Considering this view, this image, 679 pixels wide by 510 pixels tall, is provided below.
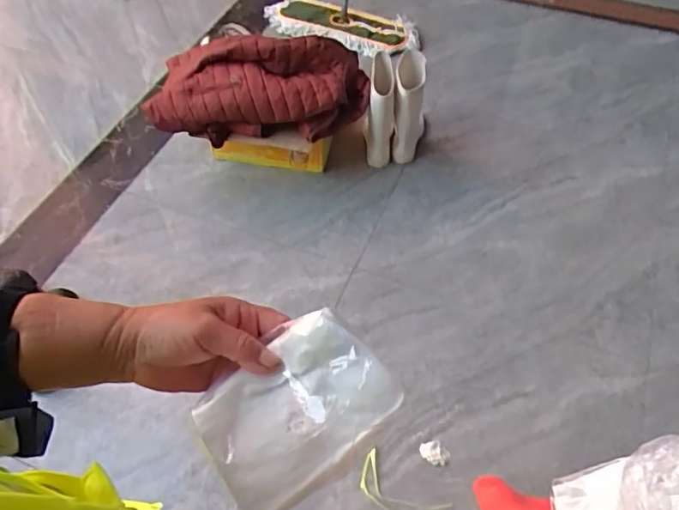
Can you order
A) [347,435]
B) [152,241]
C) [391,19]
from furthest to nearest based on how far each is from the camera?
[391,19]
[152,241]
[347,435]

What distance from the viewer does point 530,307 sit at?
1546 mm

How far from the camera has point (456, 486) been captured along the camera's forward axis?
1.265 m

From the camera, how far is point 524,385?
142.6cm

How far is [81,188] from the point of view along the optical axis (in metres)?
1.839

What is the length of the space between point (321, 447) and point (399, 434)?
1036 millimetres

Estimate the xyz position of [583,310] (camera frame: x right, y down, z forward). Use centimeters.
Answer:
(67.3, 15.3, 154.4)

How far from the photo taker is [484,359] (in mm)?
1466

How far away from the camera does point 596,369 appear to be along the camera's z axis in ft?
4.734

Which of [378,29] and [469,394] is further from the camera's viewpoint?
[378,29]

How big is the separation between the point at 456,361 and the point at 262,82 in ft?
2.934

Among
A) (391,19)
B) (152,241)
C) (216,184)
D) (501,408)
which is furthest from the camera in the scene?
(391,19)

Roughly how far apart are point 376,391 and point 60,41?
2.294 metres

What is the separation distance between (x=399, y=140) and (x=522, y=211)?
18.90 inches

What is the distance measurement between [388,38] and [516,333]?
1.404 meters

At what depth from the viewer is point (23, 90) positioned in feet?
7.015

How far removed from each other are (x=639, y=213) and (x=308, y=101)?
3.610 ft

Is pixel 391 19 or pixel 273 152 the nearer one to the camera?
pixel 273 152

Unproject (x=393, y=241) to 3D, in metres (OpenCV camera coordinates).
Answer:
(0.161, -0.040, 1.683)

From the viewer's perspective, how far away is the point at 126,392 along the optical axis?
1.443 meters

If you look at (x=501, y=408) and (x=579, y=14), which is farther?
(x=579, y=14)

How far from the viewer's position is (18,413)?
0.371 meters

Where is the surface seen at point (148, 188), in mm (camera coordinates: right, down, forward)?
(-598, -208, 1755)
